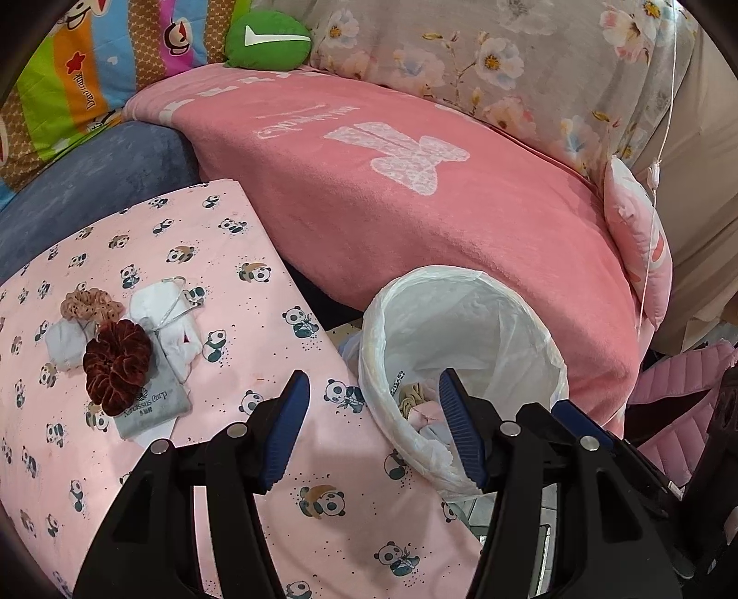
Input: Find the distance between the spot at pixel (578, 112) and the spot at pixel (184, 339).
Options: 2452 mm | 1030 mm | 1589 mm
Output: 1030 mm
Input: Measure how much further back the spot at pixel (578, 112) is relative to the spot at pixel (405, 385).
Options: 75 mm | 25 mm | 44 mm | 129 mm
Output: 75 mm
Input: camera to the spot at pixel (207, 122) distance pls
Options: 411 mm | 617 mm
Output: 411 mm
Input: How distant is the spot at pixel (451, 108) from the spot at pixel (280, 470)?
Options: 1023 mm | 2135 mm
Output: 1023 mm
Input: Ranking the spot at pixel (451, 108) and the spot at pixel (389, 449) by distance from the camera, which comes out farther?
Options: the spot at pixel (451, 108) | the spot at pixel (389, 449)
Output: the spot at pixel (451, 108)
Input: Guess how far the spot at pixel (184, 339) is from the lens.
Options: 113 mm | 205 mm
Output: 205 mm
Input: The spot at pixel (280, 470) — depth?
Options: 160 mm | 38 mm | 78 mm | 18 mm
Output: 78 mm
